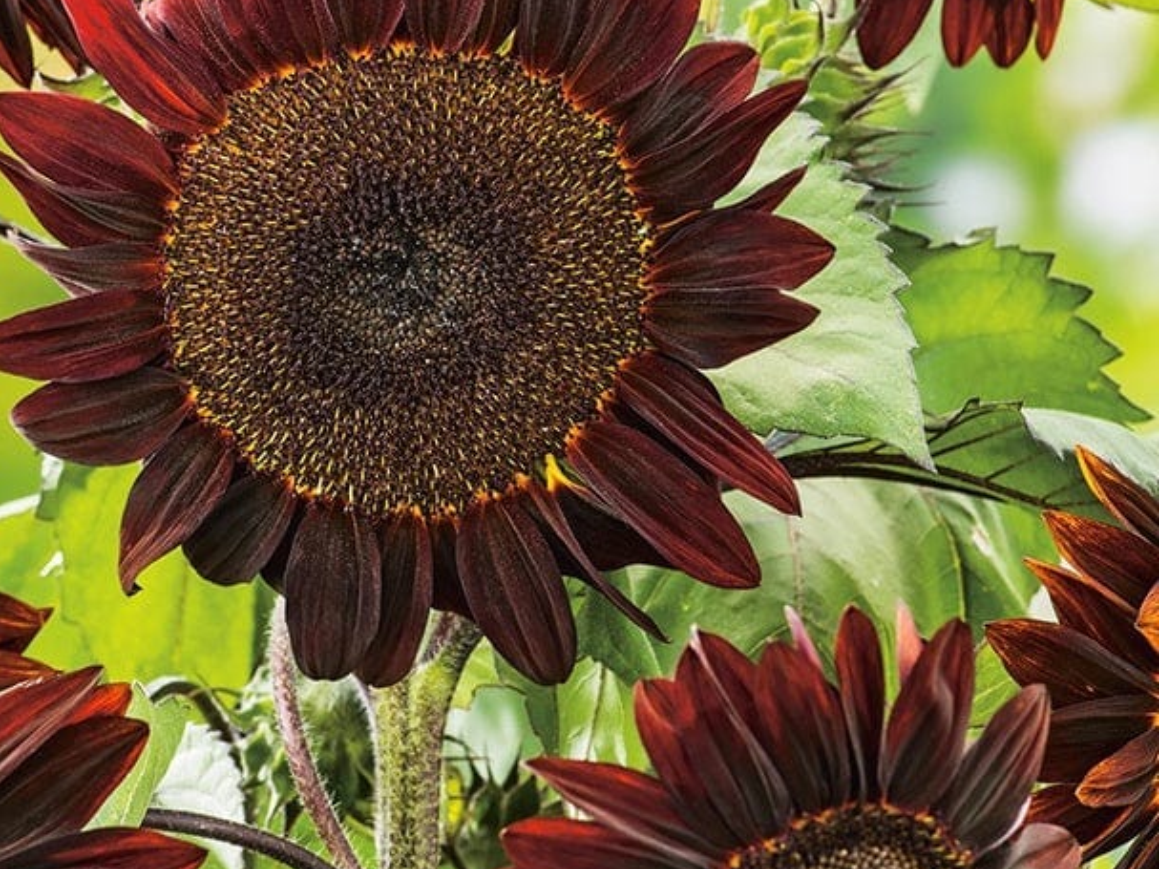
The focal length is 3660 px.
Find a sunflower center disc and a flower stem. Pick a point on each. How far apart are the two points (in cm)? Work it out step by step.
Sunflower center disc: pixel (403, 277), depth ≈ 64.7 cm
Flower stem: pixel (302, 751), depth ≈ 71.0 cm
Difference across the image ≈ 9.5 cm
Depth difference = 71.0 - 64.7 = 6.3 cm
Total distance = √(difference across the image² + depth difference²) = √(9.5² + 6.3²) = 11.4 cm
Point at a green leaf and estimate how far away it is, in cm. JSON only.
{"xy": [846, 325], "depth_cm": 66.9}
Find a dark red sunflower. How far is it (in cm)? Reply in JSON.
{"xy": [409, 262], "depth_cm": 64.7}
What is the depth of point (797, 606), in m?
0.73
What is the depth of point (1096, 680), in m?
0.65
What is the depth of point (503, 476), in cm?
66.7
